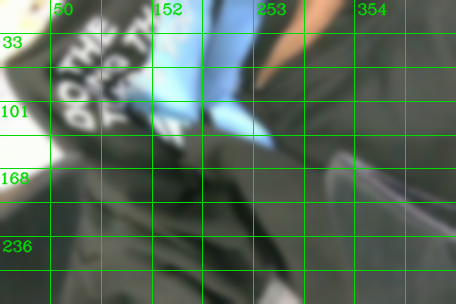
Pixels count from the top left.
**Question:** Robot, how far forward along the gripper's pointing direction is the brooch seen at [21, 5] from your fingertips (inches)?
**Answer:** 2.7

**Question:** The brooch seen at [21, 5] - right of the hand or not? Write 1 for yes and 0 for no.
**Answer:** 0

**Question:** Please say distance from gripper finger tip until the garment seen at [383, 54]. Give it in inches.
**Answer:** 5.6

